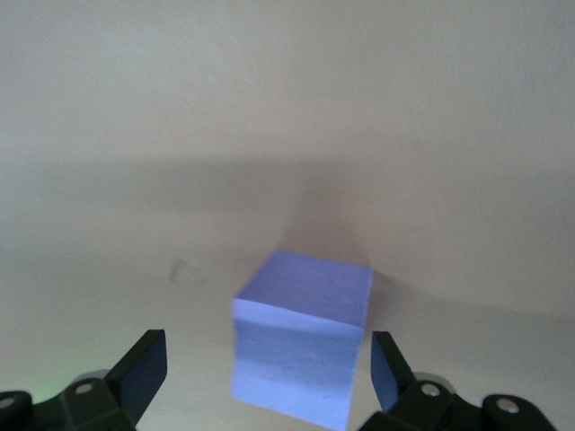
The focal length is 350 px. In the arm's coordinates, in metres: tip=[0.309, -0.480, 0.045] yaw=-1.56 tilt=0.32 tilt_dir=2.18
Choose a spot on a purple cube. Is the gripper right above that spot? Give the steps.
Purple cube: at (301, 345)
Where the gripper would land: (268, 350)
Gap right in the image ≈ 0.018 m
Gap up in the image ≈ 0.011 m
Image right, in the arm's axes = (cos(yaw), sin(yaw)) = (cos(-1.56), sin(-1.56)) = (0.011, -1.000)
Image up, in the arm's axes = (-sin(yaw), cos(yaw)) = (1.000, 0.011)
Move = gap right · image right + gap up · image up = 0.018 · (0.011, -1.000) + 0.011 · (1.000, 0.011) = (0.011, -0.018) m
Goal = tip + move = (0.309, -0.480) + (0.011, -0.018) = (0.320, -0.498) m
Distance to move = √(0.011² + (-0.018)²) = 0.021 m
Lined up (within 0.02 m)? 0.021 ≥ 0.02, so no
